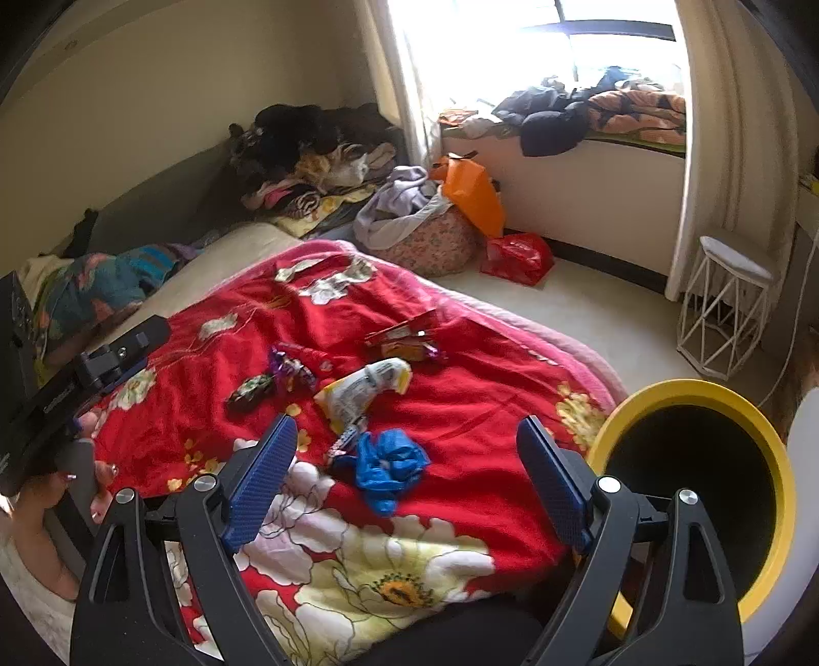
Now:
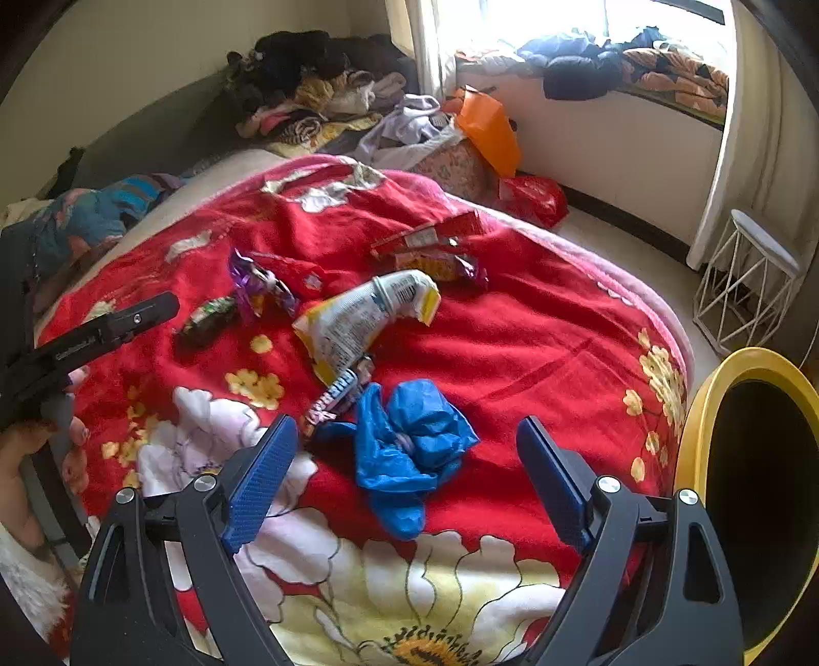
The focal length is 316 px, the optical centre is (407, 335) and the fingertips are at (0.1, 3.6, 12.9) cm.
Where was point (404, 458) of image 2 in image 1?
[384, 472]
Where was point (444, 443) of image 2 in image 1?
[407, 464]
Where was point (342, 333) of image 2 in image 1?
[347, 402]
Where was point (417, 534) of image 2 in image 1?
[392, 515]
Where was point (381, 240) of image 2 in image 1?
[372, 333]
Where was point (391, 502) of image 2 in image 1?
[376, 497]
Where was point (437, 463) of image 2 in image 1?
[405, 475]
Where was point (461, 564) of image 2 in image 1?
[422, 538]
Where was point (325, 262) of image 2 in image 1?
[333, 349]
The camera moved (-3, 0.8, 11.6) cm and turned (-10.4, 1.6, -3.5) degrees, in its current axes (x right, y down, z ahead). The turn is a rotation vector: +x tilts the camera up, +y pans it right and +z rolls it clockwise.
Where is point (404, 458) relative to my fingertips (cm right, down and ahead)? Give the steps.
Same point in image 1: (384, 472)
Lens distortion: too large to triangulate
Depth by eye ≈ 13.8 cm
Right of the camera ≈ -0.1 cm
Down from the camera ≈ 5.6 cm
From the fingertips = (right, down, depth) - fingertips = (-0.1, 5.6, 13.8) - (0.1, 3.6, 12.9) = (-0.2, 2.0, 0.9) cm
Would the fingertips close on that exact spot? no
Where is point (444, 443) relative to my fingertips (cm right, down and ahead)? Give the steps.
Same point in image 1: (407, 464)
Lens distortion: too large to triangulate
Depth by eye ≈ 14.2 cm
Right of the camera ≈ 1.8 cm
Down from the camera ≈ 5.1 cm
From the fingertips = (right, down, depth) - fingertips = (1.8, 5.1, 14.2) - (0.1, 3.6, 12.9) = (1.7, 1.5, 1.3) cm
Would the fingertips close on that exact spot? maybe
